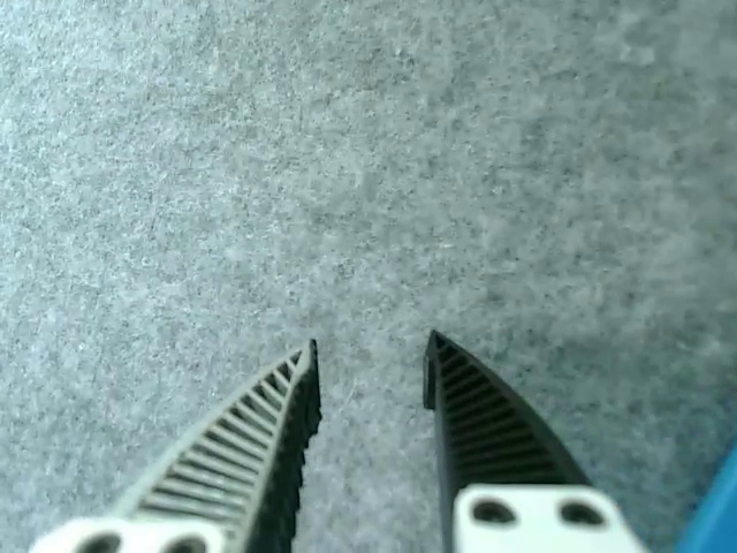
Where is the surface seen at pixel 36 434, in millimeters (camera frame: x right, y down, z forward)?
(-122, 57, 192)

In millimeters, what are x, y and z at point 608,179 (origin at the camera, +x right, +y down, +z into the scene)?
(64, -27, 139)

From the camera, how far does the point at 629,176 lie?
13.8 centimetres

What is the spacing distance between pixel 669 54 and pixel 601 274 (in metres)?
0.063

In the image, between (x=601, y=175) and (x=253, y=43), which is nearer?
(x=601, y=175)

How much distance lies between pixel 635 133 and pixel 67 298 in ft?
0.656

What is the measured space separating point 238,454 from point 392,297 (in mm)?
74

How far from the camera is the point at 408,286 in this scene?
15.2 centimetres

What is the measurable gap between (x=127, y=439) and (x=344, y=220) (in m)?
0.105

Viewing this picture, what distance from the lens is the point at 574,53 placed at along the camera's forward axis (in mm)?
149

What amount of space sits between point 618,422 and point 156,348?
145 mm

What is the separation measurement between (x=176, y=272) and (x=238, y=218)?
0.099ft

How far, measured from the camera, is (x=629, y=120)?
0.460ft

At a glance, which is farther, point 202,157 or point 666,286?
point 202,157

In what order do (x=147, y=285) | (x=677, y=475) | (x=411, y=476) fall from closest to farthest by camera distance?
(x=677, y=475) < (x=411, y=476) < (x=147, y=285)

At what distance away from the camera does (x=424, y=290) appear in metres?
0.150

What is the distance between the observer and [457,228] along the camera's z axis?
0.494 ft

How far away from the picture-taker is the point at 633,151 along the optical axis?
13.8 centimetres

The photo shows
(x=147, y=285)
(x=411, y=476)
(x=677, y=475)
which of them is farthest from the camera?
(x=147, y=285)

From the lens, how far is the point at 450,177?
154 millimetres

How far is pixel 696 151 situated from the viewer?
0.437 ft

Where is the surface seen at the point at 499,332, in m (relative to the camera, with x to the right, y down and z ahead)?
(0.036, 0.014, 0.141)

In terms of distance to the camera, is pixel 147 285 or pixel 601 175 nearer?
pixel 601 175
